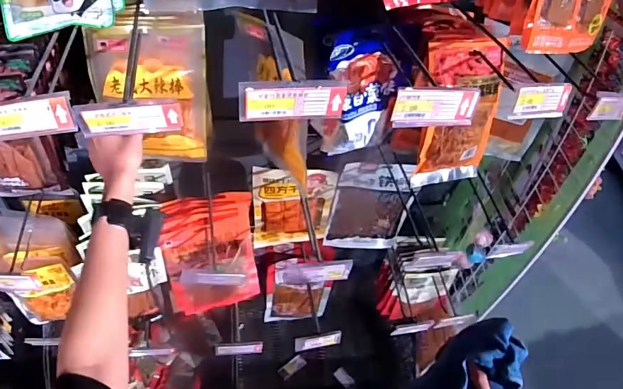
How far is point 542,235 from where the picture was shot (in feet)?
2.755

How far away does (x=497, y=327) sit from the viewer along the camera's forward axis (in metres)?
0.515

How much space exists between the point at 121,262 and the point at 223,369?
3.279ft

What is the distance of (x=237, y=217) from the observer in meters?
0.759

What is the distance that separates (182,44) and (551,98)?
49.8 centimetres

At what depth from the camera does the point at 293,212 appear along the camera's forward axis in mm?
925

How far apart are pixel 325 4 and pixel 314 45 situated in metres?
0.063

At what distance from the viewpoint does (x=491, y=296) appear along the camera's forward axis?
1080mm

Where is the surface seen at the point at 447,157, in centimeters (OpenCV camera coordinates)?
(22.1, -5.6, 67.6)

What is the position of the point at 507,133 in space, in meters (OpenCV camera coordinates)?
(0.404, -0.115, 0.812)

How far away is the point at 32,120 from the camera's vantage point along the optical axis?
1.108 ft

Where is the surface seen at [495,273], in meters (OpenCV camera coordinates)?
(0.492, 0.201, 1.053)

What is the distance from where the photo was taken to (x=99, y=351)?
37.0 centimetres

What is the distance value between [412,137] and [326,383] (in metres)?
1.050

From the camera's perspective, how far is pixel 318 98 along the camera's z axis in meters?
0.402

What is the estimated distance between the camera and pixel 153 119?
1.242ft
